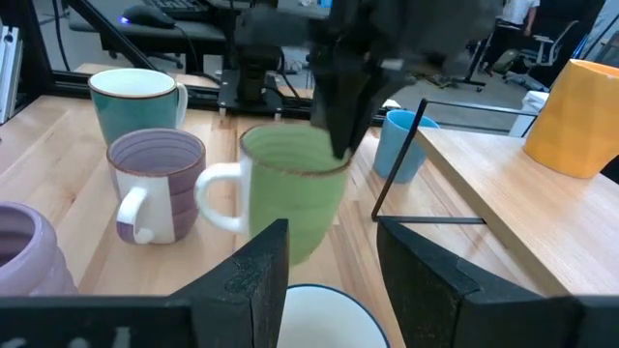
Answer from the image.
[request] Horizontally in the camera view, the space between the blue mug at [411, 165] and the green mug at [138, 96] lies on which side of the blue mug at [411, 165], left or right? Format: JSON
[reply] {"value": "left"}
[request] Which way should the camera pan to push the blue mug at [411, 165] further from the centre of the view, left or right? Format: JSON
[reply] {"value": "left"}
[request] In a depth map where nearer surfaces are rendered brighter, which of the blue mug at [411, 165] or the green mug at [138, 96] would appear darker? Format: JSON
[reply] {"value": "the blue mug"}
[request] For the quickest grab of the white handle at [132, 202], should the gripper parked at the right or left edge of the picture be used? Format: JSON
[reply] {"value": "left"}
[request] Suppose someone pokes the white handle so it slides right in the picture; does it go toward the centre or away from the centre of the frame? Format: JSON
[reply] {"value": "toward the centre"}
